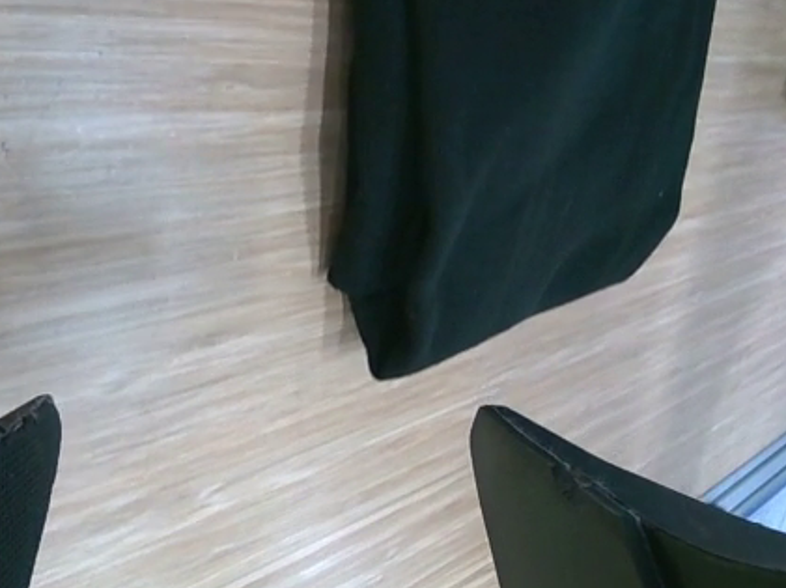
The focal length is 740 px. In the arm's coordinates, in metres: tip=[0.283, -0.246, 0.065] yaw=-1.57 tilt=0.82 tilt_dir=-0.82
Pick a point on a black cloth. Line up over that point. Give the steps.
Black cloth: pixel (469, 60)
Going straight down, the gripper lands at: (145, 339)
Error right in the image ~ 0.097 m
Error up in the image ~ 0.067 m
Image right, in the arm's axes = (cos(yaw), sin(yaw)) = (cos(-1.57), sin(-1.57)) = (0.001, -1.000)
Image up, in the arm's axes = (-sin(yaw), cos(yaw)) = (1.000, 0.001)
Move = error right * image right + error up * image up = 0.097 * (0.001, -1.000) + 0.067 * (1.000, 0.001) = (0.067, -0.097) m
New position = tip + move = (0.283, -0.246) + (0.067, -0.097) = (0.350, -0.343) m
Length of the move = sqrt(0.067**2 + (-0.097)**2) = 0.118 m
Lined up before the move (within 0.02 m)? 0.118 >= 0.02, so no
